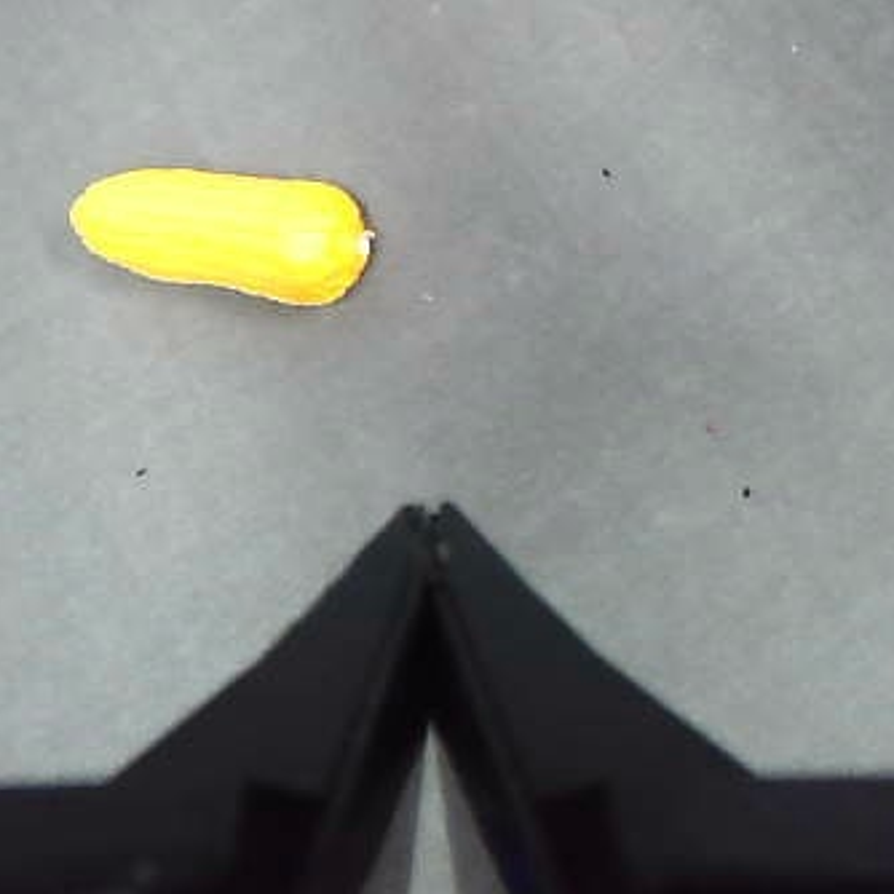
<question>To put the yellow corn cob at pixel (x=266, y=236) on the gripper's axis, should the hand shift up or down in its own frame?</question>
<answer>It's down.</answer>
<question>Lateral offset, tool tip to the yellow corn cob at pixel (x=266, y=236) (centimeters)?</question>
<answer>Approximately 6.2cm to the left.</answer>
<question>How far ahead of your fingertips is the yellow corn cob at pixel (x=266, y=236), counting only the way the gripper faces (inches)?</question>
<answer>About 13.0in, forward only.</answer>
